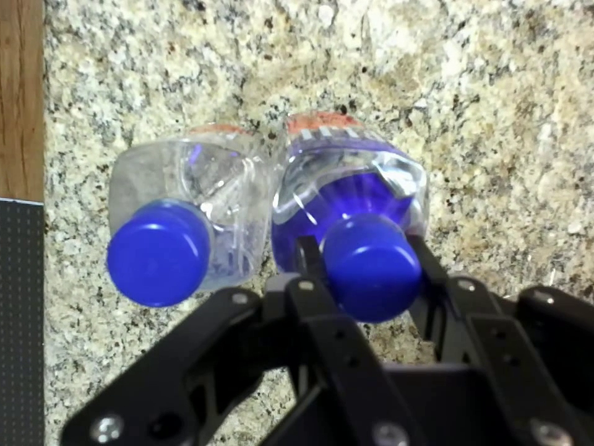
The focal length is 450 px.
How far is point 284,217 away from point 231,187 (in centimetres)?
2.4

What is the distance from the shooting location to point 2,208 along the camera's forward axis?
1.17 m

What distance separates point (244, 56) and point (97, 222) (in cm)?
15.2

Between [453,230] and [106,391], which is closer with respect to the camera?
[106,391]

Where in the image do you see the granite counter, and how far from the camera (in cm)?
(500,124), 31.1 cm

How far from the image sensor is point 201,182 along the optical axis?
160mm

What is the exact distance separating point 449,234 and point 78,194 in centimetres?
26.2

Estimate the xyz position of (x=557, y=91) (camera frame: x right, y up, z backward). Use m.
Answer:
(0.172, 0.087, -0.307)

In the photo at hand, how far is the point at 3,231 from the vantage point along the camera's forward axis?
118.4 centimetres

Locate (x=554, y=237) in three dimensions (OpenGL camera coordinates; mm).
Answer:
(185, -11, -335)

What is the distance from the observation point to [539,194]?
32.6 centimetres

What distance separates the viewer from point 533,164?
1.047 feet

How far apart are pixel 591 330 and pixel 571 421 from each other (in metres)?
0.04

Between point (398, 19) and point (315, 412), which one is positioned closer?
point (315, 412)

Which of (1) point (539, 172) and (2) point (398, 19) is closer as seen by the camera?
(2) point (398, 19)

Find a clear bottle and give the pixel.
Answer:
[352,167]

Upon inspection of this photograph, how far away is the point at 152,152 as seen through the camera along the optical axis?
0.17 metres

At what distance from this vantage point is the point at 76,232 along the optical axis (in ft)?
1.03

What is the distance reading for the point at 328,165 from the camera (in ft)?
0.56
